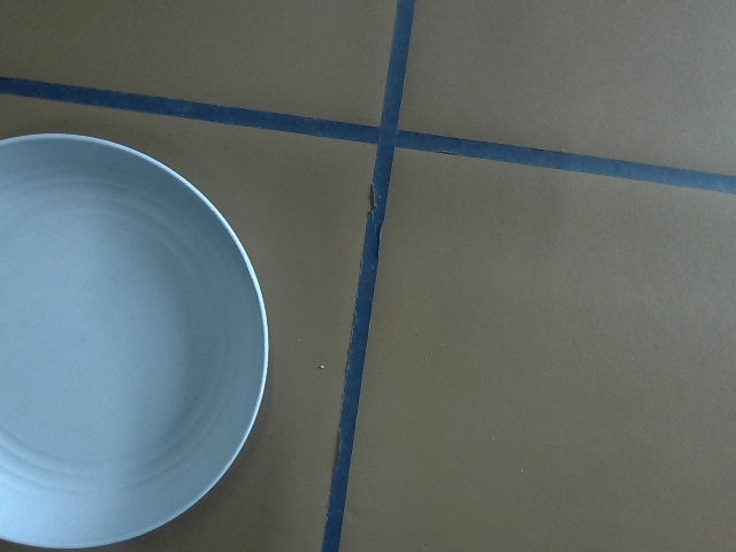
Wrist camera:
distance from camera to pixel x=267, y=186:
31.7 cm
pixel x=39, y=303 depth from viewpoint:
31.2 cm
straight-line distance pixel x=39, y=303 to pixel x=224, y=316:
11.0 cm
pixel x=629, y=432 / pixel x=51, y=283 distance:
36.1 cm
depth at pixel x=51, y=173:
29.8 cm
Euclidean distance pixel x=267, y=186 to pixel x=51, y=173:
11.9 cm
pixel x=51, y=283 observed depth:
31.2 cm
depth of pixel x=629, y=432:
32.9 cm
